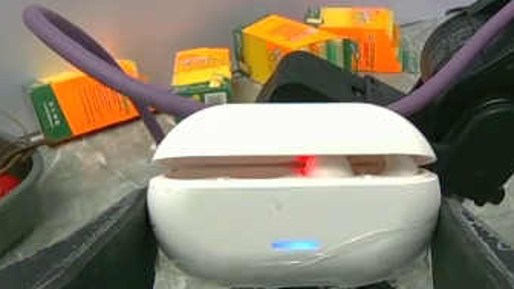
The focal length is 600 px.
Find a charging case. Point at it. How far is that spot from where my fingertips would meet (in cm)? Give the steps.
Where the fingertips would meet: pixel (301, 208), depth: about 14.9 cm
Charging case: pixel (274, 194), depth: about 12.8 cm
Ahead = object depth - fingertip depth = 12.8 - 14.9 = -2.1 cm
Right of the fingertips: about -0.5 cm
Down from the fingertips: about -0.5 cm
Total distance = sqrt(ahead^2 + right^2 + down^2) = sqrt((-2.1)^2 + (-0.5)^2 + (-0.5)^2) = 2.2 cm
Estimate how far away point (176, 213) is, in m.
0.13
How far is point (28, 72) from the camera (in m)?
0.73
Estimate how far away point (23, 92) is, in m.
0.73
